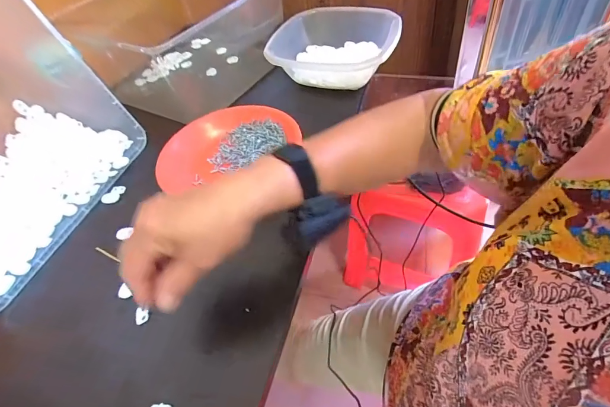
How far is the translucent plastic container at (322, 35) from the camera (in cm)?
58.4
